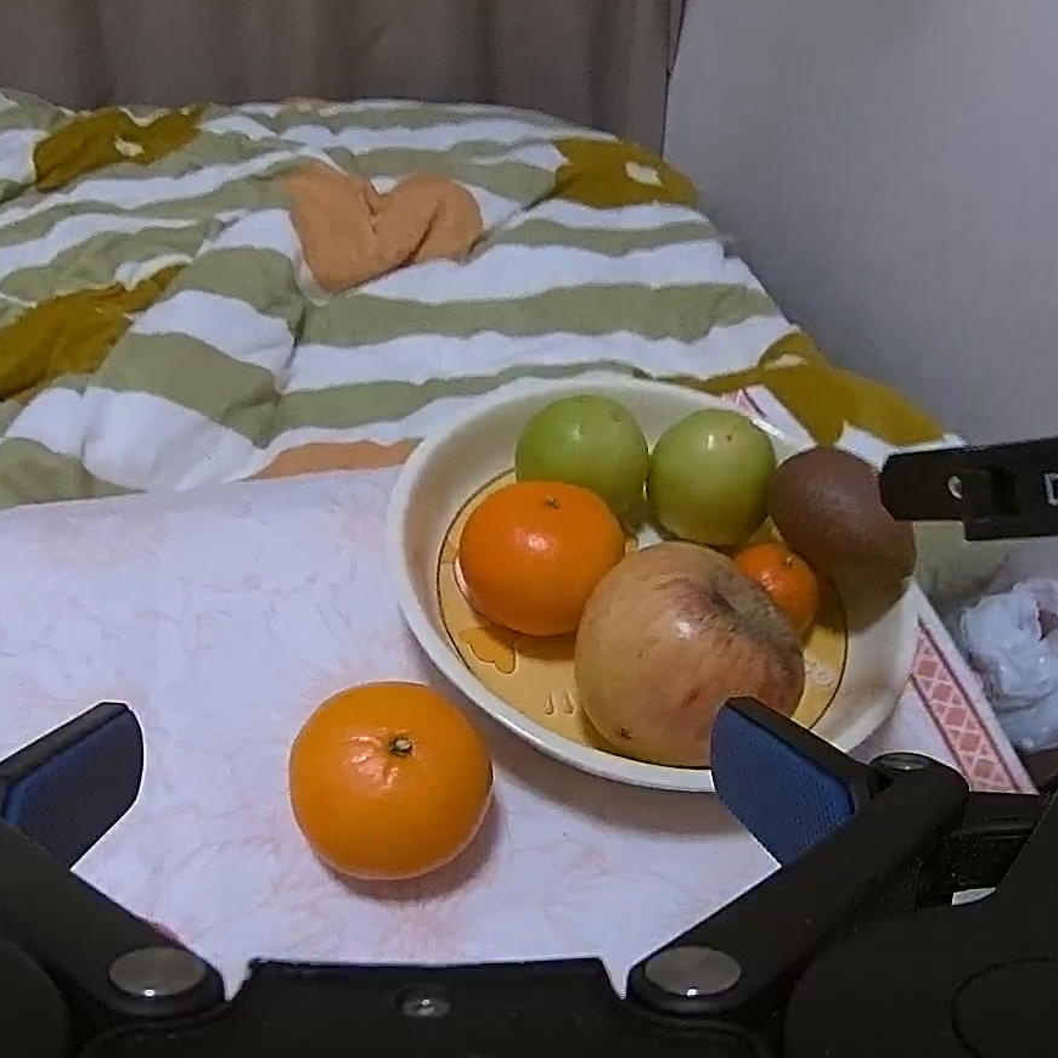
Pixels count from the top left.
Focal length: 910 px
If fog creeps into the image from the top edge, which of the loose orange near <390, 778> or the kiwi near <842, 515> is swallowed first?
The kiwi.
Would pushing the loose orange near <390, 778> away from the apple near <690, 653> send it rightward in this image?
No.
Should someone behind the camera, looking the same way, grab the white plastic bag near <1029, 659> with their left or right hand if they want to reach across their body?
Left.
